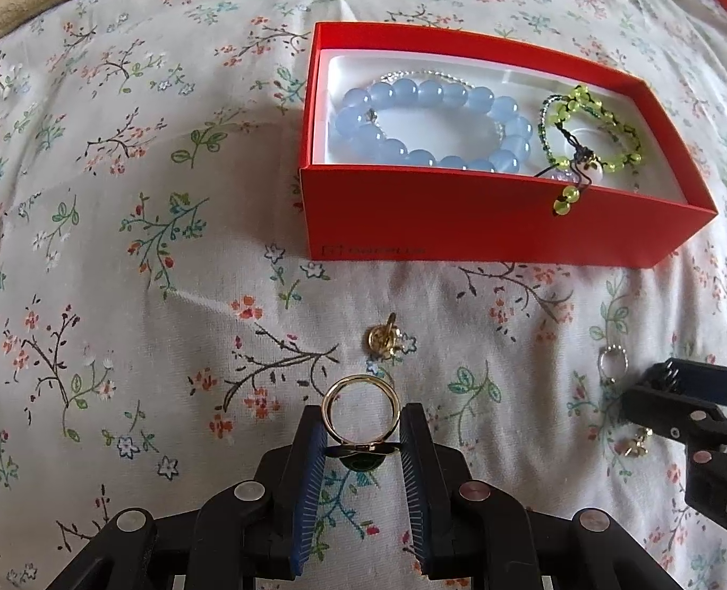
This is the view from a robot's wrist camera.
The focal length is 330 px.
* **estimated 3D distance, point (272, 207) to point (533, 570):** 16 centimeters
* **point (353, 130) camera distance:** 14 centimeters
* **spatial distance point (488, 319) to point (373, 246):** 6 centimeters
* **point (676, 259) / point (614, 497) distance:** 14 centimeters
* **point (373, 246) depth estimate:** 15 centimeters
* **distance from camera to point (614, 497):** 13 centimeters
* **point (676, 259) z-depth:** 17 centimeters
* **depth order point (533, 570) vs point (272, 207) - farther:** point (272, 207)
